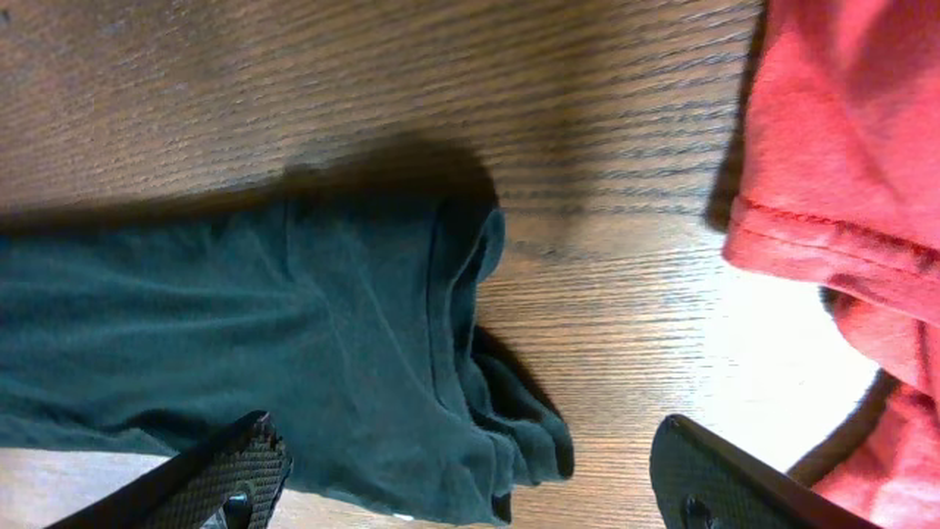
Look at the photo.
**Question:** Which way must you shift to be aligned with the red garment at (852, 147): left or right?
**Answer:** Right.

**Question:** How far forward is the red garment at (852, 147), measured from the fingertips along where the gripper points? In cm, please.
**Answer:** 2.0 cm or so.

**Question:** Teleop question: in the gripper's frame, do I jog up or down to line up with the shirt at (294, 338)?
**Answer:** Shift down.

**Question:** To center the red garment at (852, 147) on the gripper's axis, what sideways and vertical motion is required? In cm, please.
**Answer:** Move 7.4 cm right and 5.4 cm up.

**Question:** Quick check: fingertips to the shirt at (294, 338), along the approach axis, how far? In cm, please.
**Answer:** Looks like 7.0 cm.

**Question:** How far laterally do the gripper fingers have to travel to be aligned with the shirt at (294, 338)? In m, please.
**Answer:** 0.061 m left.

